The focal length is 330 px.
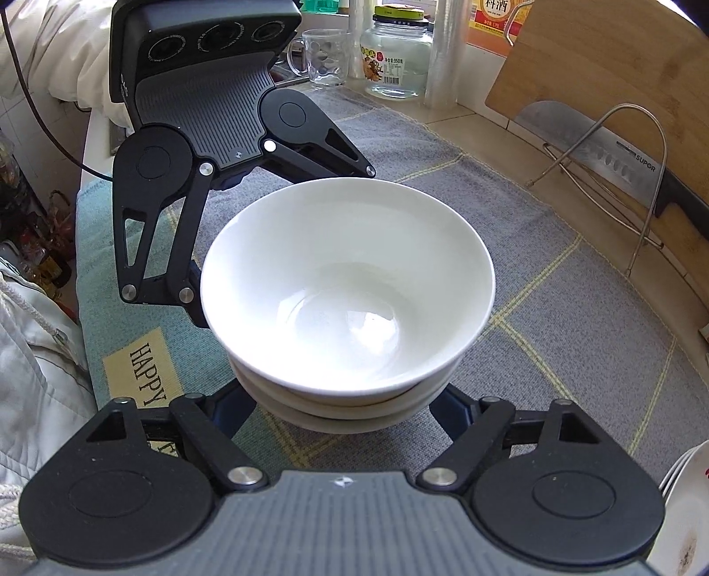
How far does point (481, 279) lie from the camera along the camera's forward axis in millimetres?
109

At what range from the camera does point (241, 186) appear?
286mm

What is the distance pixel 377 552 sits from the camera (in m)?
0.039

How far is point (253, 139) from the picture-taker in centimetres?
15.1

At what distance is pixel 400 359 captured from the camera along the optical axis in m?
0.128

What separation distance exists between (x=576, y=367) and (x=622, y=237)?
0.670 feet

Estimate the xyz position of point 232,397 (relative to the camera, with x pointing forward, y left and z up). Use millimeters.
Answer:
(107, 38, -33)

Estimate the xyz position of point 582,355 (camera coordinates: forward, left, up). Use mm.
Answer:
(192, -176, -38)

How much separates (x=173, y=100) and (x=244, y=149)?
0.047 meters

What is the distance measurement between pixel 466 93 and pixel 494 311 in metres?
0.390

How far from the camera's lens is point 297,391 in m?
0.088

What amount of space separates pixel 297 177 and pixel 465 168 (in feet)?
0.721

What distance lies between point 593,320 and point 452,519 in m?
0.246

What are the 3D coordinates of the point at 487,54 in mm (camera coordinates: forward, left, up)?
(334, -206, 353)

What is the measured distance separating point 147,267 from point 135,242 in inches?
1.48

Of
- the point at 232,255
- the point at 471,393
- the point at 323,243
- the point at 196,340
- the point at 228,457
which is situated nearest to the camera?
the point at 228,457

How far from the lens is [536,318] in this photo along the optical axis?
0.210 meters

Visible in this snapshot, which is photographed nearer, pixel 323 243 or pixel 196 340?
pixel 323 243

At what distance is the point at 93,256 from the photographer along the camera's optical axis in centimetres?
24.3

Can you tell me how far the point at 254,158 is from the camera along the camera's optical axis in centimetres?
15.3

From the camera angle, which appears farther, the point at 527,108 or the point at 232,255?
the point at 527,108

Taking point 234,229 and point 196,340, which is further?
point 196,340

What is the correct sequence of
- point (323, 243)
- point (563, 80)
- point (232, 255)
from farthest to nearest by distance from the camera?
point (563, 80), point (323, 243), point (232, 255)
